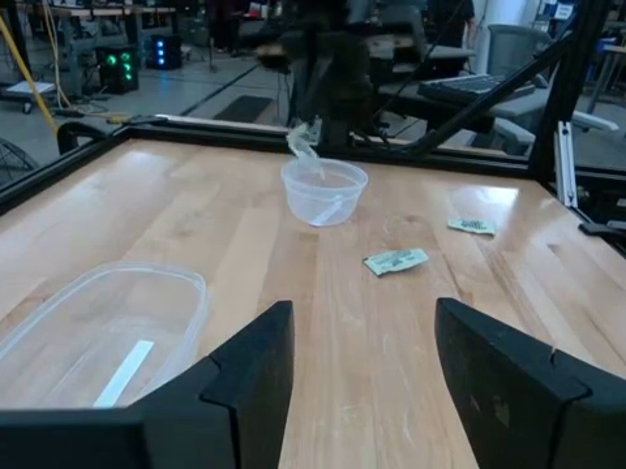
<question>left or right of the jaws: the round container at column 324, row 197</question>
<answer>left</answer>
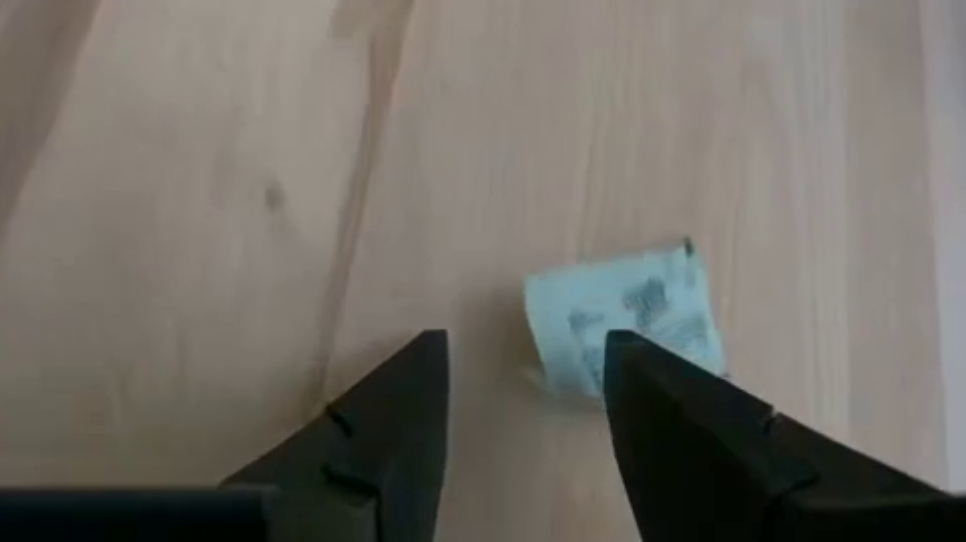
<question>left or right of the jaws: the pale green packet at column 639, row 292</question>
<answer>right</answer>
